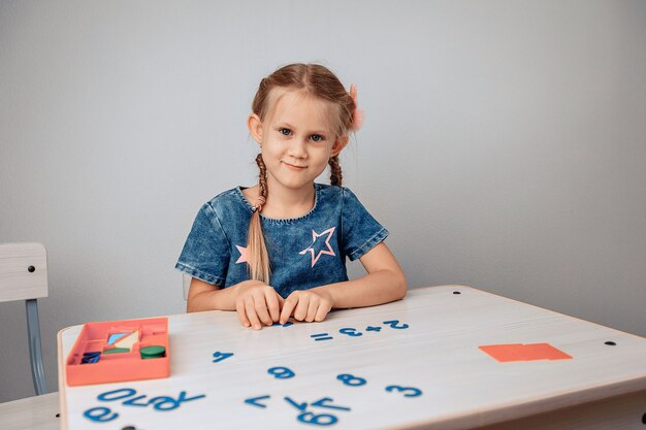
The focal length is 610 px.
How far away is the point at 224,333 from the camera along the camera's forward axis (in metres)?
0.87

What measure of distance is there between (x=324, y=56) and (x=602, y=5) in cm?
119

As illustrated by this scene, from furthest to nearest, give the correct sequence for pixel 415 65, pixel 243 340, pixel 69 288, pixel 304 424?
pixel 415 65
pixel 69 288
pixel 243 340
pixel 304 424

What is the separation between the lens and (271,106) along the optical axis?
1.17m

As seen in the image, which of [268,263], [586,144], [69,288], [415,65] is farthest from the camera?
[586,144]

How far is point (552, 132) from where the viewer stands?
7.25 ft

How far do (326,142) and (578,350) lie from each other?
22.8 inches

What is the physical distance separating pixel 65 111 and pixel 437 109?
3.59ft

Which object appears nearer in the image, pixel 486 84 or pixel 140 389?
pixel 140 389

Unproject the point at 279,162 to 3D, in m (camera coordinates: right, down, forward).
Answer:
(-0.08, -0.10, 1.15)

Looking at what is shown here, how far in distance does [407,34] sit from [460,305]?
1101 millimetres

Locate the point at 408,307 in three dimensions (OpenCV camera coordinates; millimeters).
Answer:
(143, 156, 1026)

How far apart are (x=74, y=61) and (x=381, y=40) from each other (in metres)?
0.87

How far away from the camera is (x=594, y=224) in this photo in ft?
7.71

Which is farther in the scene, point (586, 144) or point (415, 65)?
point (586, 144)

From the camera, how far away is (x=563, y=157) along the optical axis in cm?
225

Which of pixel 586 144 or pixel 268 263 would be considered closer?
pixel 268 263

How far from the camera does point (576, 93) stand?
7.37ft

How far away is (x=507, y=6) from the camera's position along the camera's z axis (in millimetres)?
2055

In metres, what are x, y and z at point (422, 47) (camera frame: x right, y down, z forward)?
(0.31, -0.52, 1.90)

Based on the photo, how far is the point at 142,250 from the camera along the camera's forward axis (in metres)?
1.63

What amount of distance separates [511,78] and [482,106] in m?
0.16

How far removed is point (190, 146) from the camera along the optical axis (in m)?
1.64
